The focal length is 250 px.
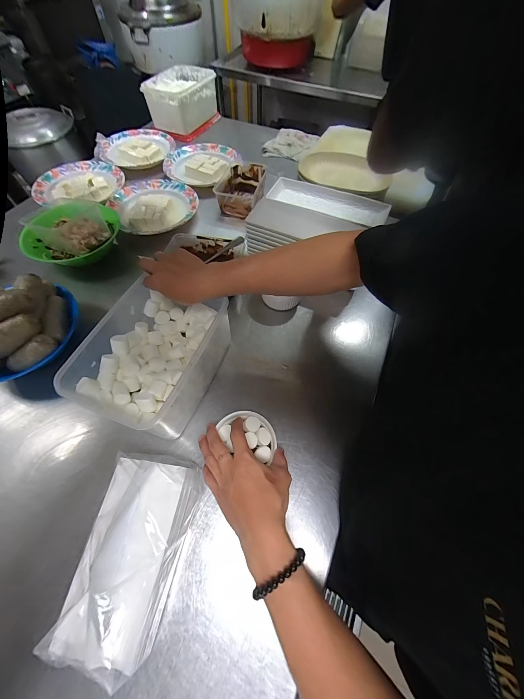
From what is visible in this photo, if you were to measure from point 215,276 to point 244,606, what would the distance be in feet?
1.469

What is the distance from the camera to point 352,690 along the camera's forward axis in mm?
199

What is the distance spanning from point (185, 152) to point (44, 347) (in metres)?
0.799

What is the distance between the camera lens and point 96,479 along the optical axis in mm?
407

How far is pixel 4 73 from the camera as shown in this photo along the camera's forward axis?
151.8 cm

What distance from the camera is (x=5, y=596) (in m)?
0.333

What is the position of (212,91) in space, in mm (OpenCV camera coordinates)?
(-197, -1029, 1019)

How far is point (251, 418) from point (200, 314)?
0.213 meters

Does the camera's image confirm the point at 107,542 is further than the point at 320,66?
No

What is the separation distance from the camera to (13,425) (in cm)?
45.2

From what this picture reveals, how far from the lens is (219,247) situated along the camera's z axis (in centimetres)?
59.5

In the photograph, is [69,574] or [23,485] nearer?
[69,574]

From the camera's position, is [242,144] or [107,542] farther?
[242,144]

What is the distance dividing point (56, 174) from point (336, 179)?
0.869m

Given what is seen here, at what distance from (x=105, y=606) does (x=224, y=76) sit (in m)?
2.351

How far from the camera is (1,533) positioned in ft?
1.216

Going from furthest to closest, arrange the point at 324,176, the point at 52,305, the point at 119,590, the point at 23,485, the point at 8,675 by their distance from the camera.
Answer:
1. the point at 324,176
2. the point at 52,305
3. the point at 23,485
4. the point at 8,675
5. the point at 119,590

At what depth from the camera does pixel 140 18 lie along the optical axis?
5.203 ft

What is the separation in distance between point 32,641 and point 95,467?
0.626 feet

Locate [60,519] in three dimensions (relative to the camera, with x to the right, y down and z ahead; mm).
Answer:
(-302, 255, 382)

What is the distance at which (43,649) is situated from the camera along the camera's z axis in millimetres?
265

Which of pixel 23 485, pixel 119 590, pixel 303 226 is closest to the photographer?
pixel 119 590

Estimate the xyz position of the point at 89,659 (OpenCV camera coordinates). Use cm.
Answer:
(-17.0, 30.4, 25.0)
